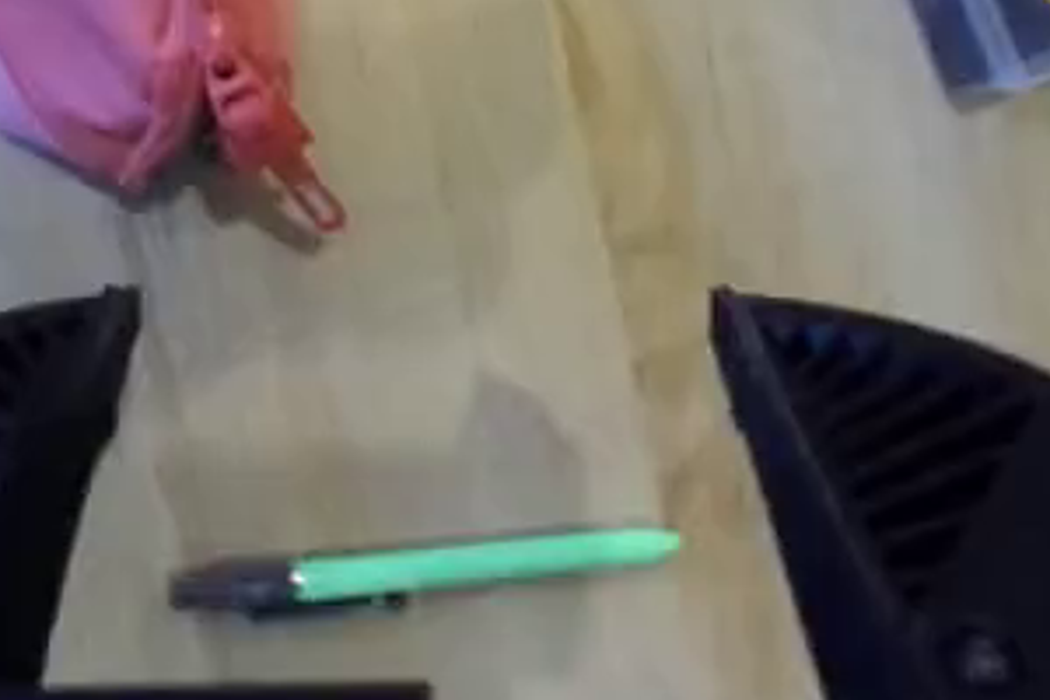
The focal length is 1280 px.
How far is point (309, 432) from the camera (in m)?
0.350
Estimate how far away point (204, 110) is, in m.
0.279
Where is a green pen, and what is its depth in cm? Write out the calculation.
Pixel: (323, 579)
Opposite edges: (169, 594), (672, 551)
Size in the image = √((672 - 169)² + (594 - 551)²) = 505 px
Actual size ≈ 14.2 cm
Distance = focal length · actual size / size in the image = 1280 · 14.2 / 505 = 36.0 cm
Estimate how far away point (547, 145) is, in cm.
37.6
